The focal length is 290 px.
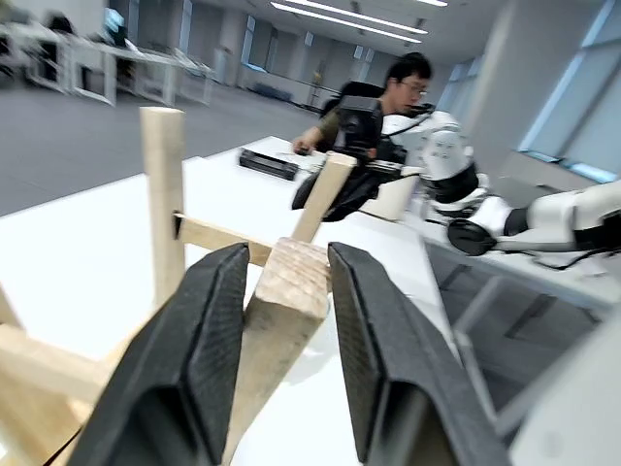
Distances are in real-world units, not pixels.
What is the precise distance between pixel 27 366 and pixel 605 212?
0.527m

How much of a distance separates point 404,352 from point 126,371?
58 mm

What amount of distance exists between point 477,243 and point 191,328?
0.470 m

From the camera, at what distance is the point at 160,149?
0.171 m

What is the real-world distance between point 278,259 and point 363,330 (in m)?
0.056

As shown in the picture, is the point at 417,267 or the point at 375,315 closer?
the point at 375,315

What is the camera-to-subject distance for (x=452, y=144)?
1.325 feet

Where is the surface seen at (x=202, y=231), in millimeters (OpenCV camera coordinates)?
(-73, -7, 214)

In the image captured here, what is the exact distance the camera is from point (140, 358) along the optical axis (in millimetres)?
63

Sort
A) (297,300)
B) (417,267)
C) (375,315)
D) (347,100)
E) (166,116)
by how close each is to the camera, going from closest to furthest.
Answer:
(375,315)
(297,300)
(166,116)
(347,100)
(417,267)

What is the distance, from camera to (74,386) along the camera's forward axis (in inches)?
5.62

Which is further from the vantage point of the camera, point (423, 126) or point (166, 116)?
point (423, 126)

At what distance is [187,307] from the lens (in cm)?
6.9

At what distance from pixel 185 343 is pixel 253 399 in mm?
76

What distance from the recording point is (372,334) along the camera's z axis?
0.063 m

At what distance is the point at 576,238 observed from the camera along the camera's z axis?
1.173ft

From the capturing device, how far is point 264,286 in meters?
0.102

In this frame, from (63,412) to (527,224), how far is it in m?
0.545

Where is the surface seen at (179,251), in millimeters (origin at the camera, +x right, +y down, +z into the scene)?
(-93, 8, 221)

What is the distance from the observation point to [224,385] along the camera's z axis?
2.92 inches

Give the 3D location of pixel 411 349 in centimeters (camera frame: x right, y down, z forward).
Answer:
(2.3, 2.3, 6.1)

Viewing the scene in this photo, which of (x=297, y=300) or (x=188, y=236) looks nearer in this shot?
(x=297, y=300)

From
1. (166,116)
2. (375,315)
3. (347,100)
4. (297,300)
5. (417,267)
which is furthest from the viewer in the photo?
(417,267)
